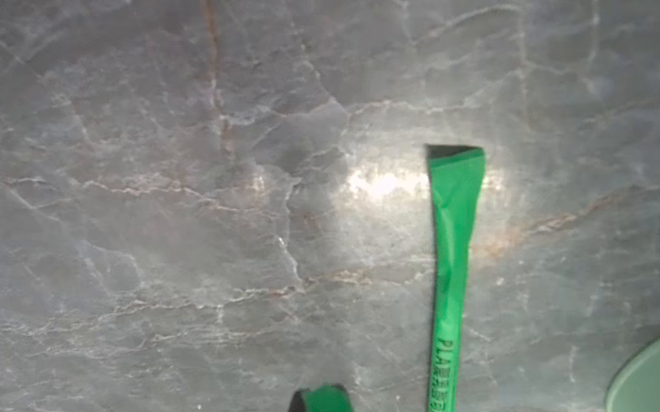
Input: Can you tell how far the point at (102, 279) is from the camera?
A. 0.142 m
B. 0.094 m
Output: A. 0.142 m
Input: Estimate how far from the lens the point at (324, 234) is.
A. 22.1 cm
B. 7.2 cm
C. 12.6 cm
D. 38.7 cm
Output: C. 12.6 cm
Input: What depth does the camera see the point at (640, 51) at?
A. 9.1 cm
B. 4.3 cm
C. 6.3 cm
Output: A. 9.1 cm
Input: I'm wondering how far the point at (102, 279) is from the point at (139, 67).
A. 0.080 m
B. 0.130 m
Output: A. 0.080 m
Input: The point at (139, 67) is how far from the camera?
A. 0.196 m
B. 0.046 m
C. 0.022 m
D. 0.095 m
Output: D. 0.095 m
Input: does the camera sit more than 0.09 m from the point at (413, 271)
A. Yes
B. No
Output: A. Yes
